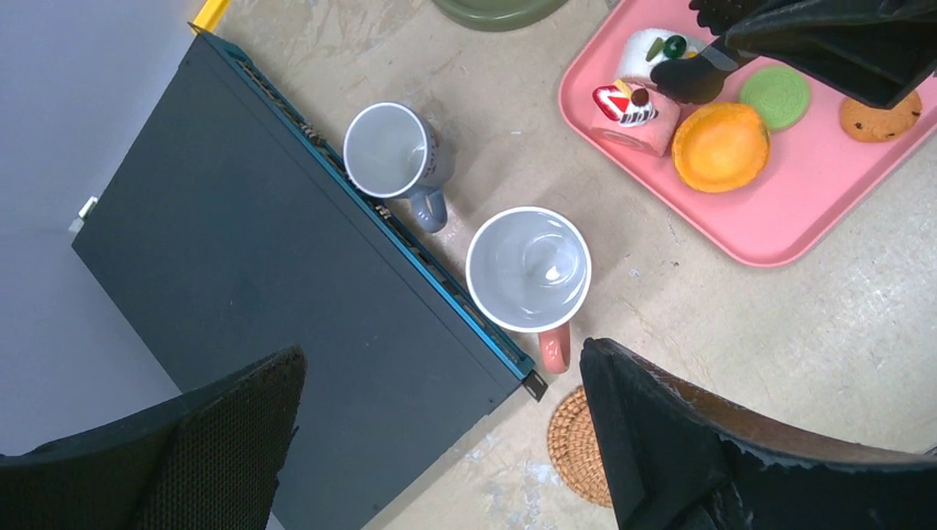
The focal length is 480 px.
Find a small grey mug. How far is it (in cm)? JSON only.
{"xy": [398, 162], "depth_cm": 35.5}
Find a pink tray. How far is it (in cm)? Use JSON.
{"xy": [766, 221], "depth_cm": 34.6}
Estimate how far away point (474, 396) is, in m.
0.39
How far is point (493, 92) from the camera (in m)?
0.41
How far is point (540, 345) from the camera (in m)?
0.32
